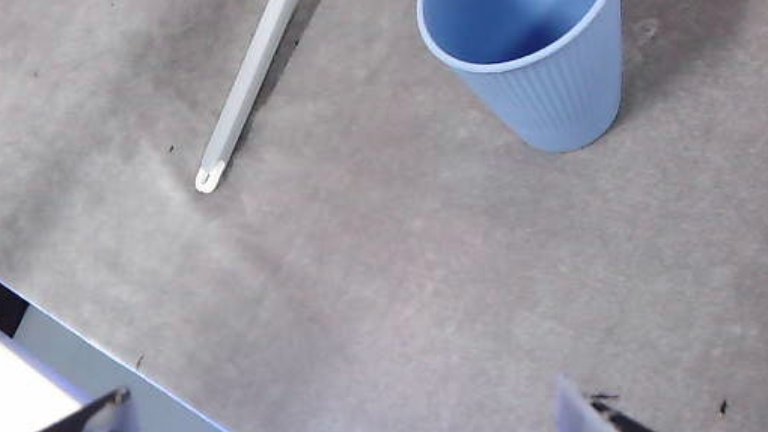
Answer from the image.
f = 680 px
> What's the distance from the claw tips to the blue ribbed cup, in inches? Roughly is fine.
11
